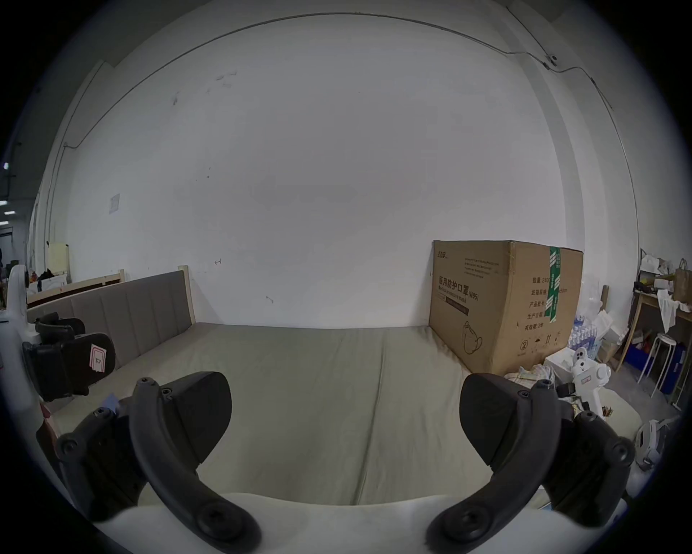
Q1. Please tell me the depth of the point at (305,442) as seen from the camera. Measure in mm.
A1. The point at (305,442) sits about 384 mm away.

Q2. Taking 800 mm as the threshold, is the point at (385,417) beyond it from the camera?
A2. Nope.

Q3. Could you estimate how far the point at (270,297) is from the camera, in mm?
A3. 1105 mm or so.

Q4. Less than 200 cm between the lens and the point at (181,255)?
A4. Yep.

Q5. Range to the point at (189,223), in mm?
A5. 1041 mm from the camera.

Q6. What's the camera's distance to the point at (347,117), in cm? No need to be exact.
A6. Roughly 93 cm.

